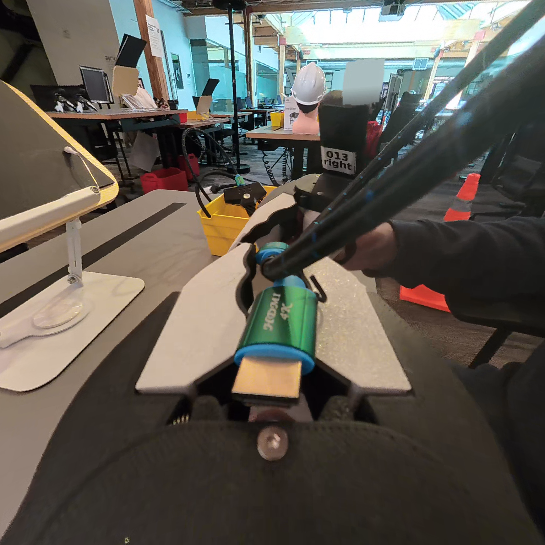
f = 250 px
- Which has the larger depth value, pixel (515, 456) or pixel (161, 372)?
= pixel (515, 456)
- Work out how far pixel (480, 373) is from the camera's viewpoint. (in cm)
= 33.0
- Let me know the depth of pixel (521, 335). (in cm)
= 128.0
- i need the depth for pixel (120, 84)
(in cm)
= 219.2
